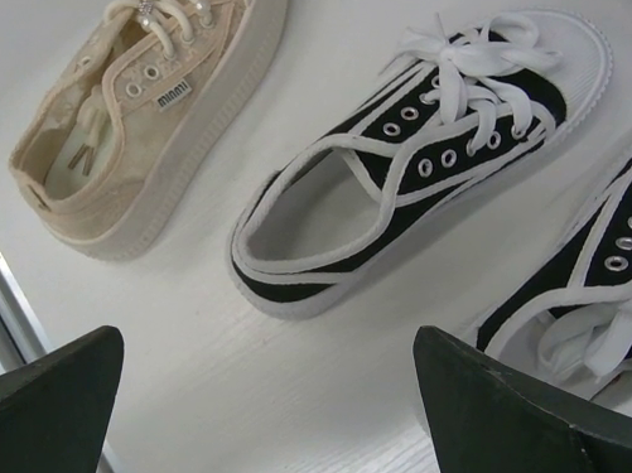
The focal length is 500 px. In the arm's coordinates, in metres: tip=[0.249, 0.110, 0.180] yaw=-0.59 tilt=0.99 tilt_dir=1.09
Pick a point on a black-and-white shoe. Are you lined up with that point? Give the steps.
Black-and-white shoe: at (468, 106)
Spot straight below the gripper: (313, 336)
Offset right in the image ≈ 0.086 m
Offset up in the image ≈ 0.118 m
Image right, in the arm's axes = (cos(yaw), sin(yaw)) = (cos(-0.59), sin(-0.59)) = (0.831, -0.556)
Image up, in the arm's axes = (-sin(yaw), cos(yaw)) = (0.556, 0.831)
Move = offset right × image right + offset up × image up = 0.086 × (0.831, -0.556) + 0.118 × (0.556, 0.831) = (0.137, 0.050) m
New position = tip + move = (0.249, 0.110) + (0.137, 0.050) = (0.386, 0.160) m
Length of the move = √(0.137² + 0.050²) = 0.146 m
Lined up (within 0.02 m)? 0.146 ≥ 0.02, so no
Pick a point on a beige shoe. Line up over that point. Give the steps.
Beige shoe: at (115, 145)
Spot straight below the gripper: (313, 336)
Offset right in the image ≈ -0.103 m
Offset up in the image ≈ 0.105 m
Image right, in the arm's axes = (cos(yaw), sin(yaw)) = (cos(-0.59), sin(-0.59)) = (0.831, -0.556)
Image up, in the arm's axes = (-sin(yaw), cos(yaw)) = (0.556, 0.831)
Move = offset right × image right + offset up × image up = -0.103 × (0.831, -0.556) + 0.105 × (0.556, 0.831) = (-0.027, 0.145) m
New position = tip + move = (0.249, 0.110) + (-0.027, 0.145) = (0.222, 0.255) m
Length of the move = √((-0.027)² + 0.145²) = 0.147 m
Already lined up (within 0.02 m)? 0.147 ≥ 0.02, so no
